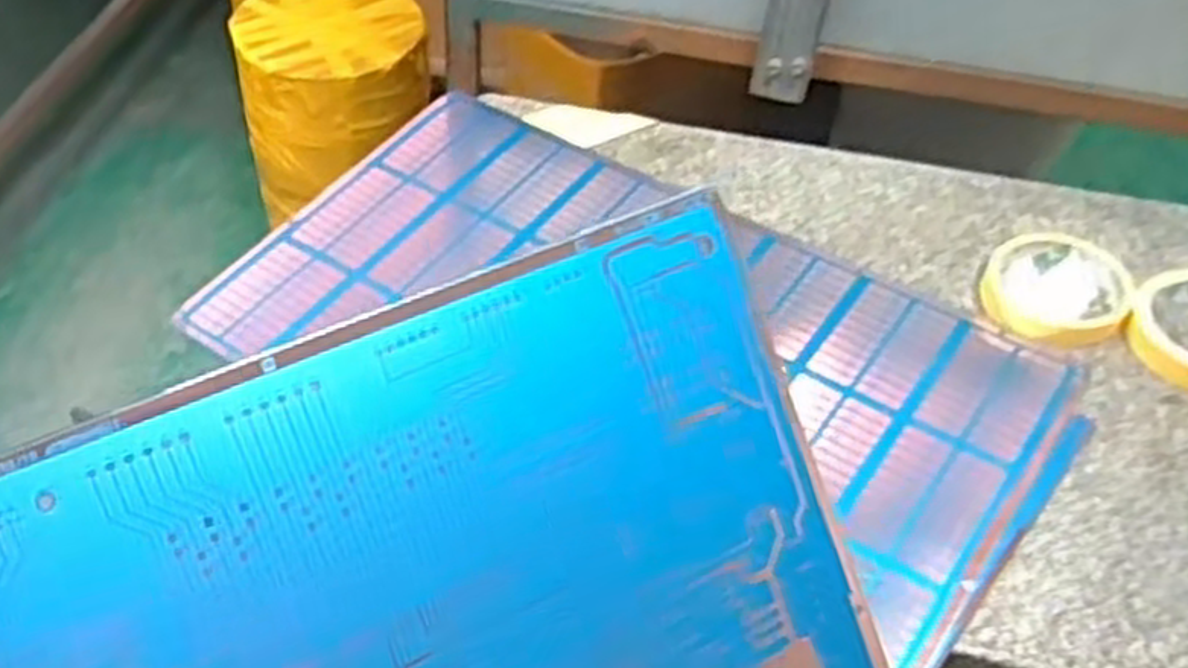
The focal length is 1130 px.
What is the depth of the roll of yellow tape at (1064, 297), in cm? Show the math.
Edges: (976, 286), (1134, 286)
Physical size ≈ 10.8 cm
Size in the image = 1134 − 976 = 158 px
Distance = focal length × physical size ÷ size in the image = 1130 × 10.8 ÷ 158 = 77.2 cm
